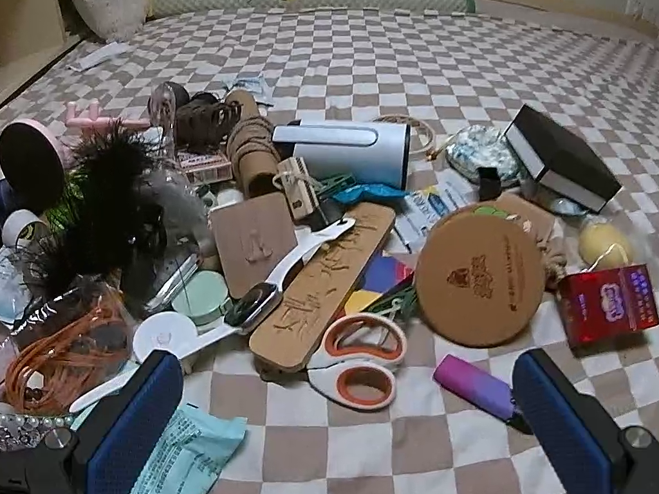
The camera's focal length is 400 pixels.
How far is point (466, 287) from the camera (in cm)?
27.2
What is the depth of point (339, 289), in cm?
28.0
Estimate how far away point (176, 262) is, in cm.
30.3
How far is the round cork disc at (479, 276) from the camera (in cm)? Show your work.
Actual size ~ 9.6 cm
Endpoints: (479, 214), (479, 347)
Size in pixels = 347 - 214 = 133 px
Distance = focal length * actual size / size in pixels = 400 * 9.6 / 133 = 28.9 cm
